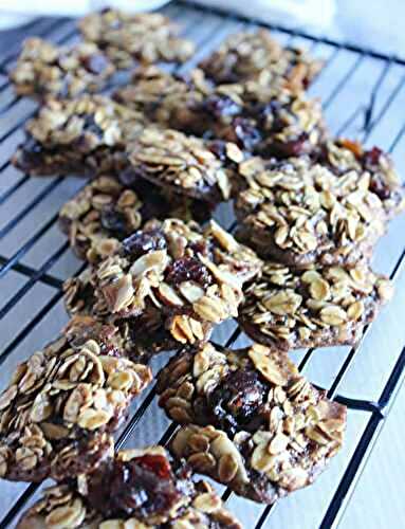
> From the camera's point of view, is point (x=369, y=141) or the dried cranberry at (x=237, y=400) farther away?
Point (x=369, y=141).
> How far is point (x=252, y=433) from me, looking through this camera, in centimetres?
Around 37.8 cm.
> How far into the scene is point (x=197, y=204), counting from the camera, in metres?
Around 0.453 m.
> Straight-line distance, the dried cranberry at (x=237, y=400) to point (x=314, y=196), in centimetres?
Around 8.8 cm.
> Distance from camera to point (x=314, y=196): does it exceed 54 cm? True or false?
False.
